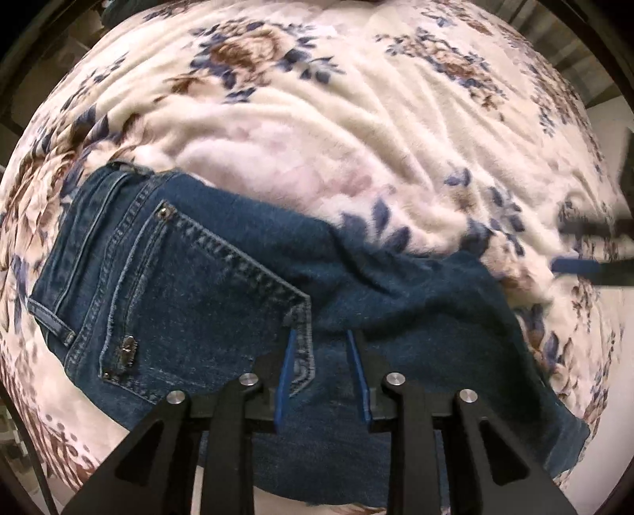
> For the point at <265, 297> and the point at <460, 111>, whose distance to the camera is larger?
the point at <460, 111>
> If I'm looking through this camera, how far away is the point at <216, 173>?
0.155 m
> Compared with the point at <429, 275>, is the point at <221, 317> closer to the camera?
yes
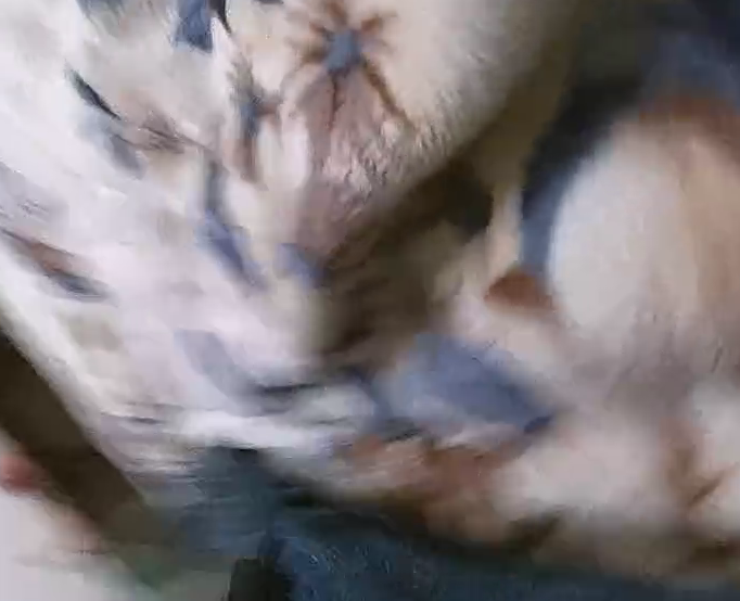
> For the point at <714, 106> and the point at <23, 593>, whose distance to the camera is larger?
the point at <23, 593>
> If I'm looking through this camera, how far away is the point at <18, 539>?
1.499 m
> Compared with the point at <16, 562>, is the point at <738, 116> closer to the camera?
yes
